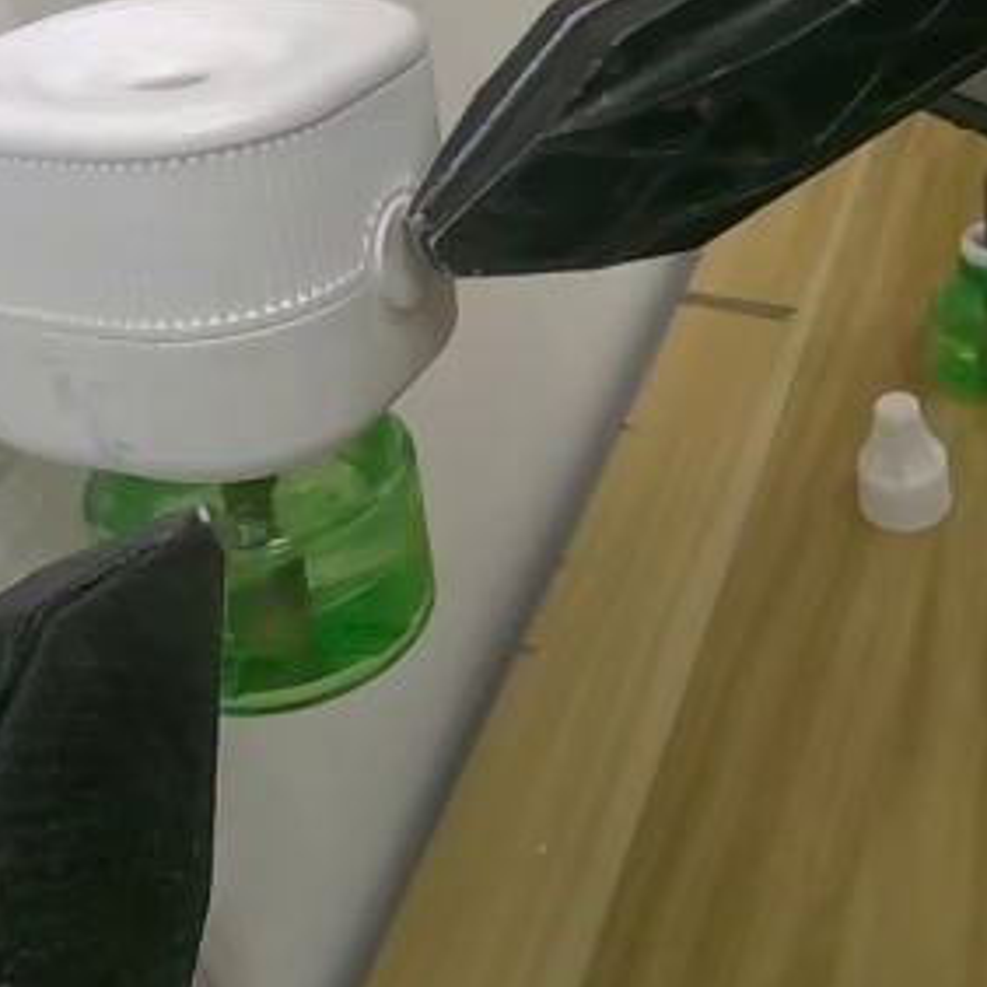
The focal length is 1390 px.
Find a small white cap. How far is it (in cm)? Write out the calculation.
Position in the image: (901, 467)
Opposite edges: (859, 462), (946, 462)
Apparent size = 946 - 859 = 87 px
True size ~ 2.7 cm
Depth = focal length * true size / apparent size = 1390 * 2.7 / 87 = 43.1 cm
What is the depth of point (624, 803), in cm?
37.4
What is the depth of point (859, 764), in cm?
37.6
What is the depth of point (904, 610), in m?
0.414
